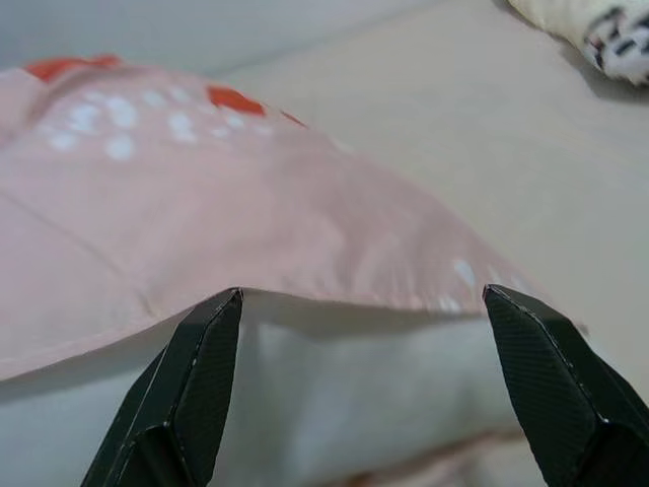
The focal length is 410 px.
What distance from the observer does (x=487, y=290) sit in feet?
0.37

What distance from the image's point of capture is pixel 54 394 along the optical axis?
0.11 m

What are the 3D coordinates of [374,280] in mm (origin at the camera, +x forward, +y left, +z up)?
(159, -20, -17)

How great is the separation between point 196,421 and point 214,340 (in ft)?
0.06

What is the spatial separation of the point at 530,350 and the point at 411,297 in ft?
0.24

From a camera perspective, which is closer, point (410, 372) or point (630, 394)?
point (630, 394)

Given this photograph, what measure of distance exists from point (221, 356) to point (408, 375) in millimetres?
92

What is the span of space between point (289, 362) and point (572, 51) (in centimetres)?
61.5

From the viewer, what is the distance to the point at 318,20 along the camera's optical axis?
0.86 meters

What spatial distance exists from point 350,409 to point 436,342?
0.04m

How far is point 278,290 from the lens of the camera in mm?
140

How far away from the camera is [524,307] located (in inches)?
3.70

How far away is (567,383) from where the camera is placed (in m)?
0.07

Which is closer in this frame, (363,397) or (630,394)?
(630,394)

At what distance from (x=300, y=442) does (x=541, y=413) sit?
0.09 m

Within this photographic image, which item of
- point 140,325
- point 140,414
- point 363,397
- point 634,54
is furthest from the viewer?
point 634,54

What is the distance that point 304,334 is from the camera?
0.14 meters

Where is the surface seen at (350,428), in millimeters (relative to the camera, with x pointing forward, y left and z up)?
(153, -10, -72)

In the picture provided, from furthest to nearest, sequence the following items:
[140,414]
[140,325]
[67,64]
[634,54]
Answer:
[634,54] → [67,64] → [140,325] → [140,414]

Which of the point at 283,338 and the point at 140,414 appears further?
the point at 283,338

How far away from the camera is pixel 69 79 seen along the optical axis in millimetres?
217

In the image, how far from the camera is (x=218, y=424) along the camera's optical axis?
87 millimetres

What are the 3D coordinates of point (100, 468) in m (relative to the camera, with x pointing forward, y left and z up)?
(0.064, 0.035, -0.036)
